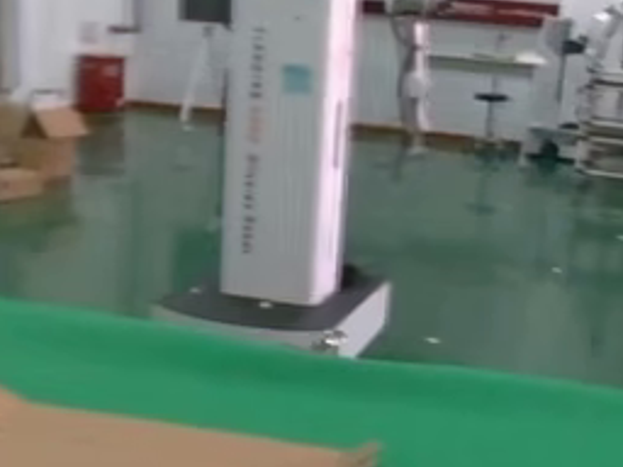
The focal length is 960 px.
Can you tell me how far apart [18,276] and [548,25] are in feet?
12.579

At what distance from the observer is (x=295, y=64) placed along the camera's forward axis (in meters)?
2.523

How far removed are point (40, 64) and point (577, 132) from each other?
357.5 cm

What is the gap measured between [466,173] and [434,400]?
17.215ft

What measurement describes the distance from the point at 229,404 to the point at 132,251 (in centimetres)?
347.4

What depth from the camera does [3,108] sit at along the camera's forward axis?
5171mm

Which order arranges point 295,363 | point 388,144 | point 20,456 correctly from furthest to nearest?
1. point 388,144
2. point 295,363
3. point 20,456

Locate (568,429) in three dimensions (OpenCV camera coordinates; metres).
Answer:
(0.192, 0.147, 0.692)

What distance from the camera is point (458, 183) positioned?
5653 millimetres

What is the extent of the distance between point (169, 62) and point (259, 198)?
4736mm

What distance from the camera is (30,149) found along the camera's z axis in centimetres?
521.3

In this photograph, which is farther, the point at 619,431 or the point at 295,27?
the point at 295,27

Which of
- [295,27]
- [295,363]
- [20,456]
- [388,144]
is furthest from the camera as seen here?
[388,144]

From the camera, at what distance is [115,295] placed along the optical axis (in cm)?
360.3

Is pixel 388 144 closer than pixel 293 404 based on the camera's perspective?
No

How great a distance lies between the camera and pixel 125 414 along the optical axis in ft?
2.336

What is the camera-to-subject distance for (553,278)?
12.843 feet

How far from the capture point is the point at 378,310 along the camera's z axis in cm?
292.5

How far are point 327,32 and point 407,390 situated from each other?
1.832 m

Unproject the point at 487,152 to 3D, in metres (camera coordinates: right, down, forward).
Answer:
(1.200, -0.549, 6.418)

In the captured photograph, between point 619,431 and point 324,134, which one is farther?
point 324,134

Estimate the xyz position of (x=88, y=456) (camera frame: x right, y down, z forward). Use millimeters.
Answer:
(-141, 143, 624)

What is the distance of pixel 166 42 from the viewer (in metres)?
7.136
